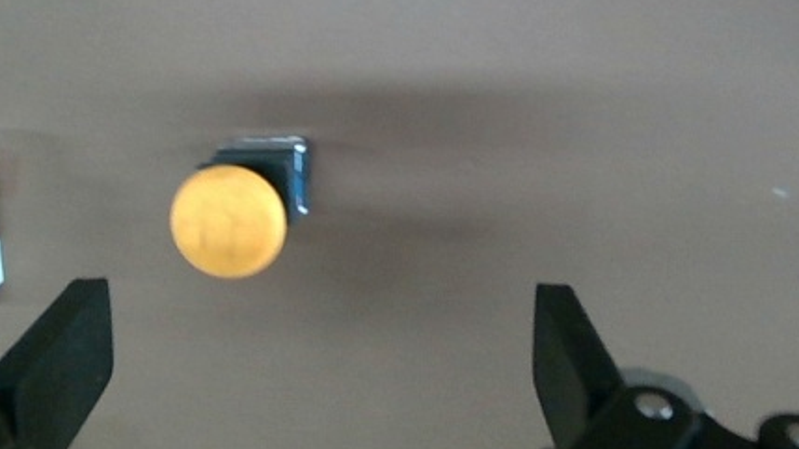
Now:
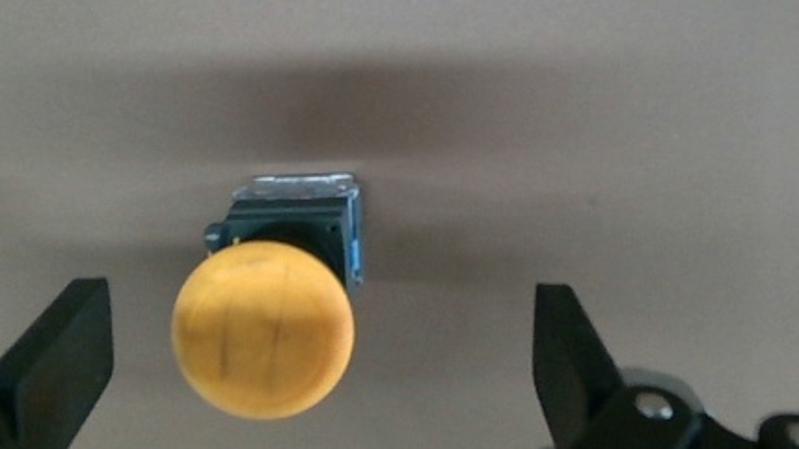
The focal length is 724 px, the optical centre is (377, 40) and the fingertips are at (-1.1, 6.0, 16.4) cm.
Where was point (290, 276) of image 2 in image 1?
[243, 185]
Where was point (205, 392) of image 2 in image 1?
[191, 258]
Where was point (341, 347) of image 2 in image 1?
[275, 232]
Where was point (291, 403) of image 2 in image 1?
[245, 267]
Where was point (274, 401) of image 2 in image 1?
[234, 265]
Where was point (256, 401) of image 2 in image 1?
[222, 265]
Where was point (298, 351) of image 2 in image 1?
[248, 233]
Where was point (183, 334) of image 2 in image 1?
[178, 220]
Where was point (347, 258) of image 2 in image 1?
[290, 186]
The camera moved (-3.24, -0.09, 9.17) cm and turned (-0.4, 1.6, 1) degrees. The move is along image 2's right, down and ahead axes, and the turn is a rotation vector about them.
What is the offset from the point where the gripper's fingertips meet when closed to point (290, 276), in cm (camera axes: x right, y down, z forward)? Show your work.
Same point in image 1: (243, 185)
Lens distortion: small
With the camera's turn undone = (243, 185) rotated by (0.4, -1.6, -1) degrees = (225, 183)
Disparity in y = 183 - 276 = -93 px
Pixels from centre = 183 - 40 = 143 px
Depth = (focal length · move down - pixels from centre · move ahead) / disparity = (724 · (-0.09) - 143 · 9.17) / (-93) = (-65.16 - 1311.31) / (-93) = -1376.47 / (-93) = 14.8 cm
Right of the camera = (x - centre x) · depth / focal length = (290 - 377) · 14.8 / 724 = -1.8 cm
Down from the camera = (y - centre y) · depth / focal length = (276 - 40) · 14.8 / 724 = 4.8 cm
Offset = (right, down, depth) - fingertips = (-1.8, 4.8, 14.8) - (-1.1, 6.0, 16.4) = (-0.7, -1.2, -1.6) cm
Is that point where the fingertips would close? maybe
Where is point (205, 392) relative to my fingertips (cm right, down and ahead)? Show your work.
Same point in image 1: (191, 258)
Lens distortion: small
With the camera's turn undone = (191, 258) rotated by (0.4, -1.6, -1) degrees = (174, 258)
Disparity in y = 258 - 392 = -134 px
Pixels from centre = 258 - 40 = 218 px
Depth = (focal length · move down - pixels from centre · move ahead) / disparity = (724 · (-0.09) - 218 · 9.17) / (-134) = (-65.16 - 1999.06) / (-134) = -2064.22 / (-134) = 15.4 cm
Right of the camera = (x - centre x) · depth / focal length = (205 - 377) · 15.4 / 724 = -3.7 cm
Down from the camera = (y - centre y) · depth / focal length = (392 - 40) · 15.4 / 724 = 7.5 cm
Offset = (right, down, depth) - fingertips = (-3.7, 7.5, 15.4) - (-1.1, 6.0, 16.4) = (-2.6, 1.5, -1.0) cm
Is that point where the fingertips would close? maybe
